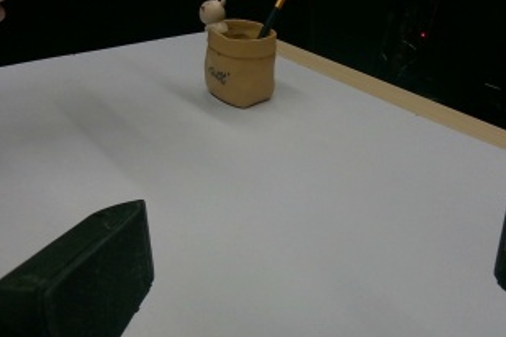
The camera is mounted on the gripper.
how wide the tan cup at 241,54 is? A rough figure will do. 8 cm
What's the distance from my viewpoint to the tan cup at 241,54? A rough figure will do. 37 cm
